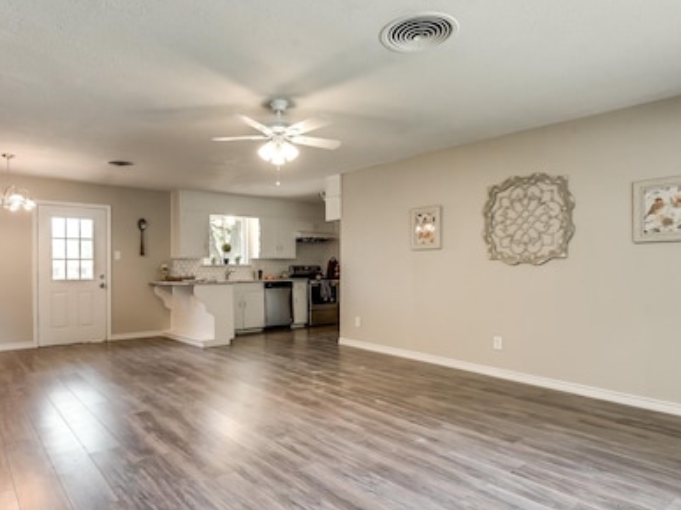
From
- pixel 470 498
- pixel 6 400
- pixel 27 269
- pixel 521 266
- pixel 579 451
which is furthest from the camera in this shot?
pixel 27 269

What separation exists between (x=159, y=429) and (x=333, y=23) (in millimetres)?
2764

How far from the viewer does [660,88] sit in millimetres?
3506

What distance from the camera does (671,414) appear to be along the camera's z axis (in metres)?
3.62

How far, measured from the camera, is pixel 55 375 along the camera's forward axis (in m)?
4.46

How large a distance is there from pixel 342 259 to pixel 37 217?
14.0 feet

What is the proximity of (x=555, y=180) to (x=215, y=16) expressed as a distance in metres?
3.32

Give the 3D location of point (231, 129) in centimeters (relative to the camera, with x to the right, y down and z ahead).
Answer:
(-102, -114, 414)

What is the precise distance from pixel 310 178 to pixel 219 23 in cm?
425

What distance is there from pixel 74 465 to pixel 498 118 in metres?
4.08

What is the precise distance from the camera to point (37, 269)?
6.04m

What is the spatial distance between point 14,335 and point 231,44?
5.48 metres

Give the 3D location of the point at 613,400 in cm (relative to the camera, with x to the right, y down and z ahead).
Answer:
(223, 121, 391)

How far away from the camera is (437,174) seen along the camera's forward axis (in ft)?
17.3

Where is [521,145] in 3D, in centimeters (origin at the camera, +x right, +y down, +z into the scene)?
(171, -105, 457)

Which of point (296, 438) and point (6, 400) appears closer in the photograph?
point (296, 438)

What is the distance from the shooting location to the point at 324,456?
266 centimetres

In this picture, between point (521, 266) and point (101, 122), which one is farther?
point (521, 266)

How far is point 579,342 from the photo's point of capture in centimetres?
415

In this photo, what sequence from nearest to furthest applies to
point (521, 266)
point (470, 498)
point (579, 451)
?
point (470, 498) < point (579, 451) < point (521, 266)

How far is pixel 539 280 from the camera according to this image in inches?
174

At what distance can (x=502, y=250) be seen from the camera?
467 cm

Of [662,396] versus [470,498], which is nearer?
[470,498]
